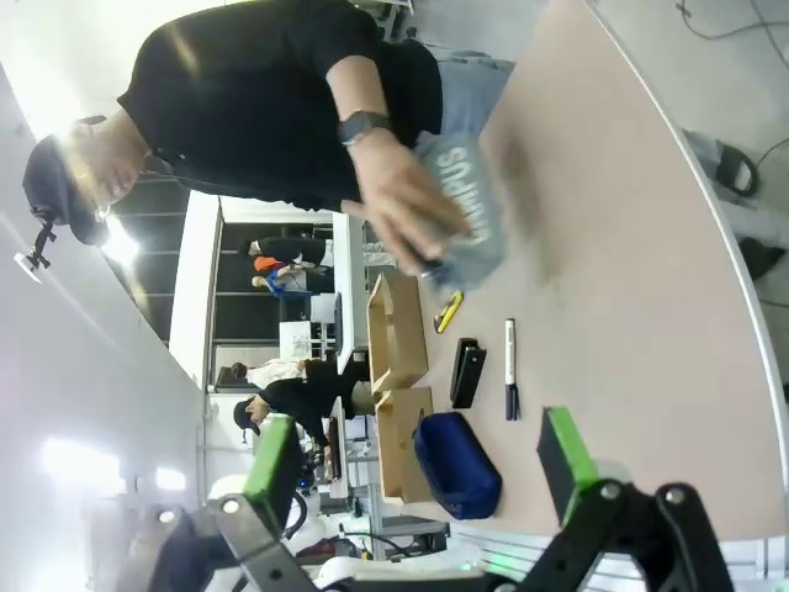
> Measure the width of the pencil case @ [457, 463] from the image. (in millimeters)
About 103 mm
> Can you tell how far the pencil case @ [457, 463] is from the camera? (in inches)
About 26.4 in
